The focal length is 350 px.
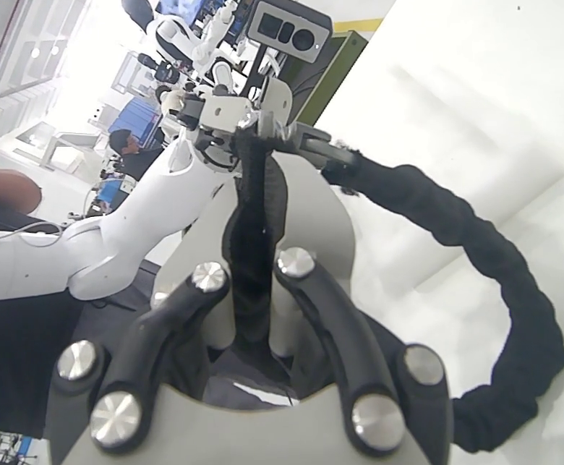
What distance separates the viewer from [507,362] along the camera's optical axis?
0.24 metres

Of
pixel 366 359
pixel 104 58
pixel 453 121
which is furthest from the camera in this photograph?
pixel 104 58

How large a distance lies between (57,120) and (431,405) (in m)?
6.66

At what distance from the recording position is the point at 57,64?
5160 millimetres

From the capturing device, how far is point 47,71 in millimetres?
5145

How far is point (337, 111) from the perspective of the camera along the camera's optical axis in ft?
1.89

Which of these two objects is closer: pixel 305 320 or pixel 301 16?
pixel 305 320

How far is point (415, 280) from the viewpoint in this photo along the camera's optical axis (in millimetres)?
332

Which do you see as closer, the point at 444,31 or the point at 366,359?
the point at 366,359

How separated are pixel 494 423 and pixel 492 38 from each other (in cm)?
37.0

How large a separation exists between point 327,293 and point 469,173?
28.5 cm

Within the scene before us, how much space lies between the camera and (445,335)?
305mm

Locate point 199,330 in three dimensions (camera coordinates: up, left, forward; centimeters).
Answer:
(-2.3, 1.9, 8.2)

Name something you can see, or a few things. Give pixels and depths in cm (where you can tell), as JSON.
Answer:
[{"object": "chain", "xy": [507, 298]}, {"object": "black sleeve", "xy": [254, 225], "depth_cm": 12.5}]

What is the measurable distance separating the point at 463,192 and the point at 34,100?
21.706ft

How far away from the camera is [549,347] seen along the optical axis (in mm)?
225

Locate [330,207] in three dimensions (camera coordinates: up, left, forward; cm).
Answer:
(0.7, -1.5, 10.6)

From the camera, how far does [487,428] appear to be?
22.9 centimetres
